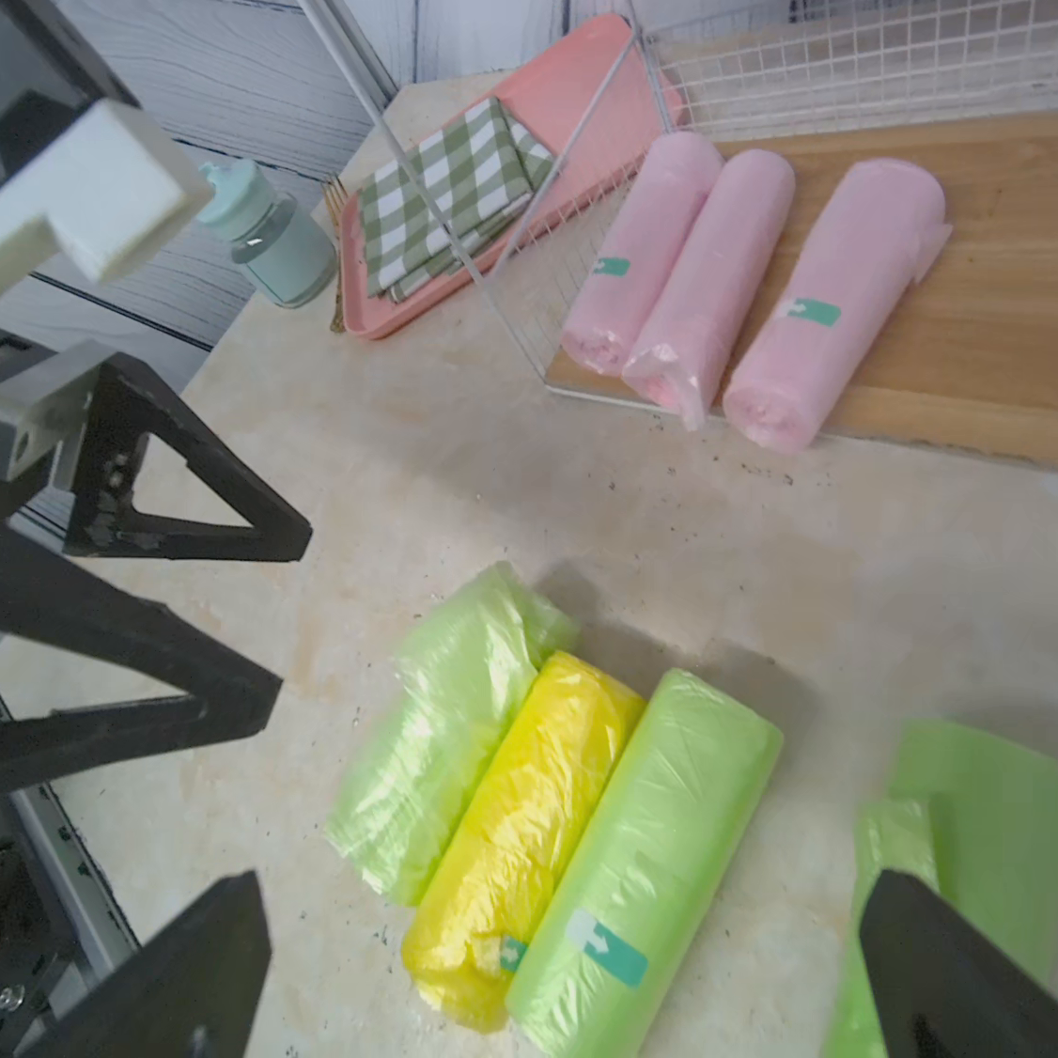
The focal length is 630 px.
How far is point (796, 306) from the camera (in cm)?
27.3
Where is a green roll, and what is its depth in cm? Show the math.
Location: (685, 789)
Opposite edges: (580, 845), (707, 908)
Span in the image = √((707 - 580)² + (908 - 845)²) = 142 px
True span ≈ 4.7 cm
Depth = focal length · true span / span in the image = 630 · 4.7 / 142 = 20.9 cm
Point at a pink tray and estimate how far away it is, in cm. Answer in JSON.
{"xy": [547, 92], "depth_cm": 54.2}
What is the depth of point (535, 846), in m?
0.236
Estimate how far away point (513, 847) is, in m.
0.237
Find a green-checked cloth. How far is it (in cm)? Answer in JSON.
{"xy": [484, 163], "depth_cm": 52.0}
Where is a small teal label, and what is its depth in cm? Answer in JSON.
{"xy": [603, 946], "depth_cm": 21.0}
